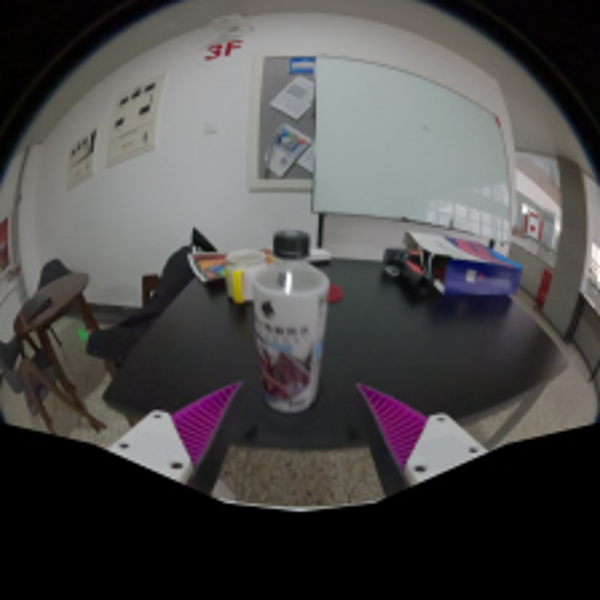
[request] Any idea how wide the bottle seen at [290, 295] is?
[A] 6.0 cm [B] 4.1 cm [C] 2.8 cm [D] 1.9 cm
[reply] A
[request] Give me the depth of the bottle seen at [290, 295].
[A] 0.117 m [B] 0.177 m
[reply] B
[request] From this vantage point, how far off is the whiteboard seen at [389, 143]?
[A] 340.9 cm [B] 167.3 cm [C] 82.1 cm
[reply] C
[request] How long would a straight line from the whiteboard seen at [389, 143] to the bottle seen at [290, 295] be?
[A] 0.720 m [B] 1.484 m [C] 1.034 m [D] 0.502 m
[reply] C
